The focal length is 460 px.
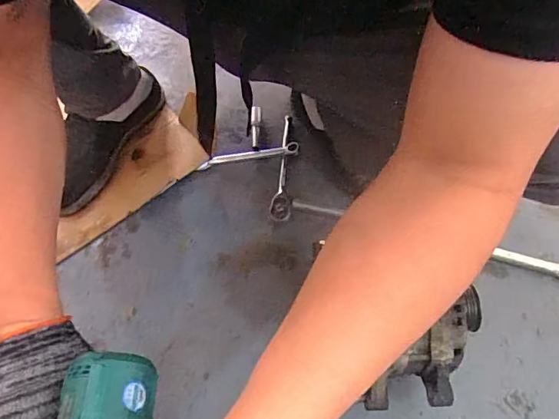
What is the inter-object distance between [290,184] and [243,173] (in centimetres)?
7.5

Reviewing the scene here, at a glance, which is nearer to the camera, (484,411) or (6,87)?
(6,87)

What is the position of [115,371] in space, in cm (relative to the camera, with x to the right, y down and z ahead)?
(-11.0, 10.9, 30.8)

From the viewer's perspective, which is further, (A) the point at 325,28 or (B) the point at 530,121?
(A) the point at 325,28

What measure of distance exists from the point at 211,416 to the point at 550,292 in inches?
18.23

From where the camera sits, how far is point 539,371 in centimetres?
56.1

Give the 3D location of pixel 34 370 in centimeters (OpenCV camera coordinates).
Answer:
(-17.8, 11.6, 33.3)

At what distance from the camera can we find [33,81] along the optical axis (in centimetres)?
37.6

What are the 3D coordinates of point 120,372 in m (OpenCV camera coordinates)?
(-0.107, 0.110, 0.310)

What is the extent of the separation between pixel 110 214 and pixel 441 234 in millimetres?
525

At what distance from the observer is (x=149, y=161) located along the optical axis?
71.0cm

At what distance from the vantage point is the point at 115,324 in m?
0.584

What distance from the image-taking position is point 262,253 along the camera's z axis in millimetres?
637

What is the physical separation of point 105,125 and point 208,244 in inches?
9.04

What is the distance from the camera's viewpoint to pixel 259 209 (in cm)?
66.7

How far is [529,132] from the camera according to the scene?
255mm

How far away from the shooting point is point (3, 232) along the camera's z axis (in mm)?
356

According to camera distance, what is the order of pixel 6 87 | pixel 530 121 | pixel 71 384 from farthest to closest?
pixel 6 87, pixel 71 384, pixel 530 121

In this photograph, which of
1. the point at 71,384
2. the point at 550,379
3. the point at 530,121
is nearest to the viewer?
the point at 530,121

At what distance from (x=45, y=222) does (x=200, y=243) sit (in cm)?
28.5

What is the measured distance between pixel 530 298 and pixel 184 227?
478mm

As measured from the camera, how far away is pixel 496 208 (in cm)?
27.8

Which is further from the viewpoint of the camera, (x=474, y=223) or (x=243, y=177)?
(x=243, y=177)
